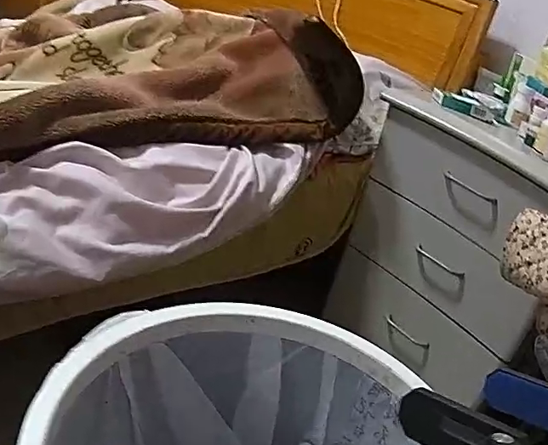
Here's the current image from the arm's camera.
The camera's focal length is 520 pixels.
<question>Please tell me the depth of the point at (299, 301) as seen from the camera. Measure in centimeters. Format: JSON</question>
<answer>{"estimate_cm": 109.6}</answer>
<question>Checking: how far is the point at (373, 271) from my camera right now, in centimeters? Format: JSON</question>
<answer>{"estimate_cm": 94.1}</answer>
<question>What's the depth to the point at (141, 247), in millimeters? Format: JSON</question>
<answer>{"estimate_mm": 605}</answer>
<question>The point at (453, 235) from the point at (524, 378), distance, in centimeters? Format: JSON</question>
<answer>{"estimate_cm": 64.1}</answer>
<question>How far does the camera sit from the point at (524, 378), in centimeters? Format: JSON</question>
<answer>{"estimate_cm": 20.1}</answer>
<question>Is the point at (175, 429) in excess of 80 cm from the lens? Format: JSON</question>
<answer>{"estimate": false}</answer>
